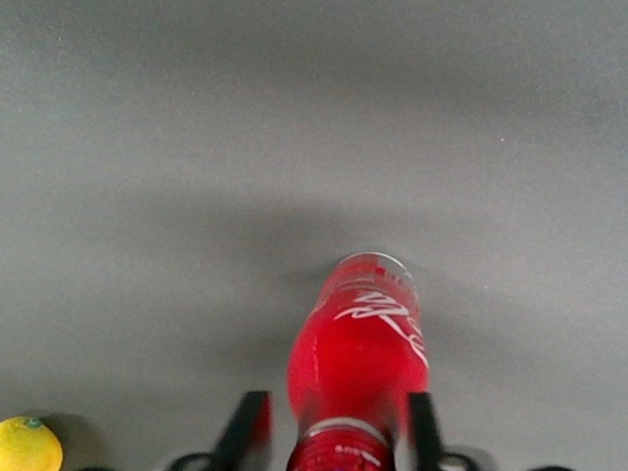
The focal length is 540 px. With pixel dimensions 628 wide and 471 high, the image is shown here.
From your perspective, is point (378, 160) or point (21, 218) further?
point (21, 218)

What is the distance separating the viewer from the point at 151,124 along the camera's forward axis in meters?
0.29

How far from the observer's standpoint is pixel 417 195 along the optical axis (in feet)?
0.92

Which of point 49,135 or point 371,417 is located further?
point 49,135

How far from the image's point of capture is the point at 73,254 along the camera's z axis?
31.1 cm

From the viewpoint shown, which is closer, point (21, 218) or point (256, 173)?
point (256, 173)

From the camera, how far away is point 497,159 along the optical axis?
27.1 centimetres

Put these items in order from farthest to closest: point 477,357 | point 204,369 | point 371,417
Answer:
1. point 204,369
2. point 477,357
3. point 371,417

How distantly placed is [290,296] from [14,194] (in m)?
0.16

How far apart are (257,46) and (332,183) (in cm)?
8.0

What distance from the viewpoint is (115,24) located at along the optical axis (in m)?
0.29

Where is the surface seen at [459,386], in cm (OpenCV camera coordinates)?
(8.1, 8.4, 29.3)

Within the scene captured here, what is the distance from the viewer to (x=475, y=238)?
0.915ft

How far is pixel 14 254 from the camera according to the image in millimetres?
315

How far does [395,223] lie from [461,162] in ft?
0.15

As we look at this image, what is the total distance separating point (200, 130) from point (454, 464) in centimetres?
22.9

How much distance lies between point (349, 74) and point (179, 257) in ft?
0.44

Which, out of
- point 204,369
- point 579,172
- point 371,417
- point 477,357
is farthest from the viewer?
point 204,369

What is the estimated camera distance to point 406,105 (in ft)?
0.90

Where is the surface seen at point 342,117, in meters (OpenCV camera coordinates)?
(0.015, -0.061, 0.279)

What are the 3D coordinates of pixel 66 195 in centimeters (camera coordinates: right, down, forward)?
(-13.4, -2.2, 30.6)

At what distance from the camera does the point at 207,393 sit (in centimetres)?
31.3

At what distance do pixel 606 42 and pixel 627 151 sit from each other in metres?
0.06
